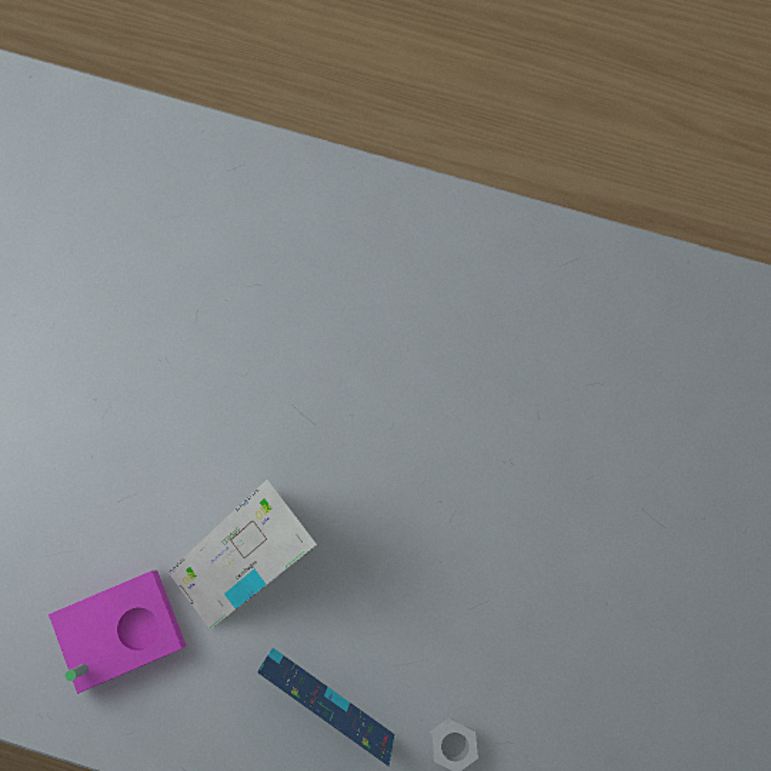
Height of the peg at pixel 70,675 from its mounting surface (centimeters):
3.9
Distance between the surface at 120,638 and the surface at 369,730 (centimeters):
19.5
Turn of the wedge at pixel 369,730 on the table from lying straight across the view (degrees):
34
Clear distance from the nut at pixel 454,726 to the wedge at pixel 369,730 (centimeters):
2.6
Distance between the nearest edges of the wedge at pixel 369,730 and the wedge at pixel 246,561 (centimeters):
4.0
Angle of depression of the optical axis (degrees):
79
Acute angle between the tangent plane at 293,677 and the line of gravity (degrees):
16
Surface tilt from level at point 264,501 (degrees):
47
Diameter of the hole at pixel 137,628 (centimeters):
3.1
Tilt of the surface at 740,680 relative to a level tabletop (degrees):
0
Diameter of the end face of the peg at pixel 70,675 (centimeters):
0.7
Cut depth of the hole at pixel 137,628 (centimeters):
1.4
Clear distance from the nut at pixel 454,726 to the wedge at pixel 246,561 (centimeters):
16.1
